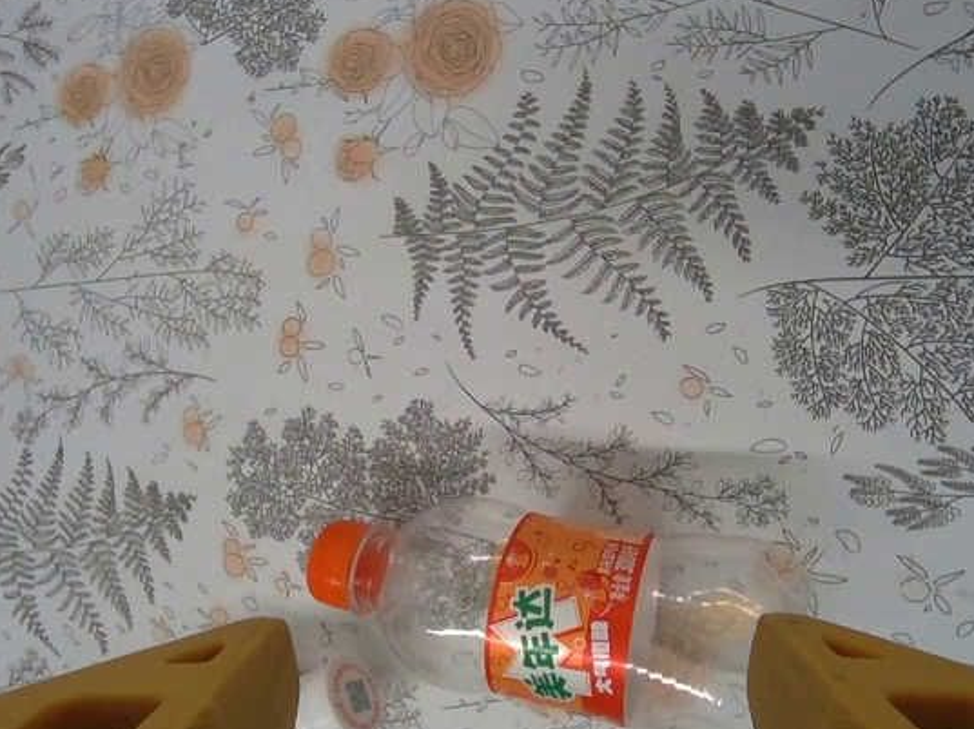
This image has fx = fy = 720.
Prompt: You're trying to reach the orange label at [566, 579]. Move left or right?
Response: For the orange label at [566, 579], it's right.

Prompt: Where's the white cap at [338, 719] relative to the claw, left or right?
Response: For the white cap at [338, 719], it's left.

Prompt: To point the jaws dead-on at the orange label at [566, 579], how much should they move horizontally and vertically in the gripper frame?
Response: The sideways and vertical offset from the gripper's axis to the orange label at [566, 579] is 1.3 cm right and 6.5 cm down.

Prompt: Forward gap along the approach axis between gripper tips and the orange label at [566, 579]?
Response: That'd be 8.9 cm.

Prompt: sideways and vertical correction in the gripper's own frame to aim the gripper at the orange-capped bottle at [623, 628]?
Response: It's 2.8 cm right and 7.0 cm down in the gripper's frame.

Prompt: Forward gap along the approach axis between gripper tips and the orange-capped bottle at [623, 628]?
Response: 7.6 cm in the pointing direction.

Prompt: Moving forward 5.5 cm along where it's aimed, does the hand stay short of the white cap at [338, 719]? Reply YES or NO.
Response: YES.

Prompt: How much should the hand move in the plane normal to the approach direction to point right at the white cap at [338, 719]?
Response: To center the white cap at [338, 719] on the tool axis, the gripper moves 6.1 cm left and 13.3 cm down.

